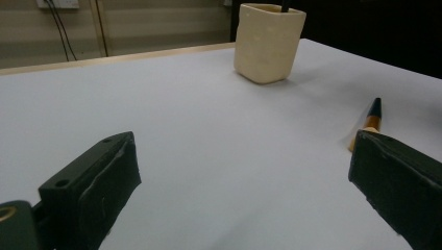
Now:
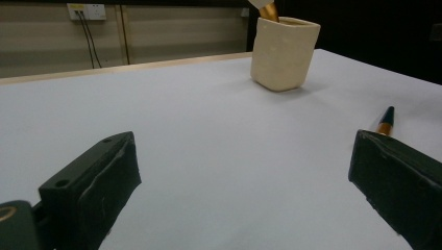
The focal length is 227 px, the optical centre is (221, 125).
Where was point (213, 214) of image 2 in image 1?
[194, 227]
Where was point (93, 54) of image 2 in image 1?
[66, 46]
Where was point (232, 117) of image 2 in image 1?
[215, 113]
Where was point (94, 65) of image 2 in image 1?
[68, 57]
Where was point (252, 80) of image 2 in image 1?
[236, 72]
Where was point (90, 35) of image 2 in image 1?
[61, 25]
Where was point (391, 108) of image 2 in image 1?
[378, 100]
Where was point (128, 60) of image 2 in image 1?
[106, 52]
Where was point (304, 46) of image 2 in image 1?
[290, 35]
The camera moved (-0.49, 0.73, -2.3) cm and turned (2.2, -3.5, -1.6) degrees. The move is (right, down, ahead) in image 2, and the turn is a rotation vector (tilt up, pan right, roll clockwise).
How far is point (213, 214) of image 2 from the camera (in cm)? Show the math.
Match in image 1: (194, 227)
Lens distortion: small
Without the rotation = (194, 227) rotated by (-2.2, 3.5, 1.6) degrees = (205, 236)
Shift in y = 236 - 214 = 22 px
Pixels from centre = 236 - 125 = 111 px
Depth = (focal length * move down - pixels from centre * move ahead) / shift = (227 * 0.73 - 111 * (-2.3)) / 22 = (165.71 - (-255.3)) / 22 = 421.01 / 22 = 19.1 cm
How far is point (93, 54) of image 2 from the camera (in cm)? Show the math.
Match in image 1: (66, 46)
Lens distortion: small
Without the rotation = (66, 46) rotated by (-2.2, 3.5, 1.6) degrees = (89, 55)
Shift in x = 89 - 93 = -4 px, too small to triangulate
Estimated depth: about 131.6 cm
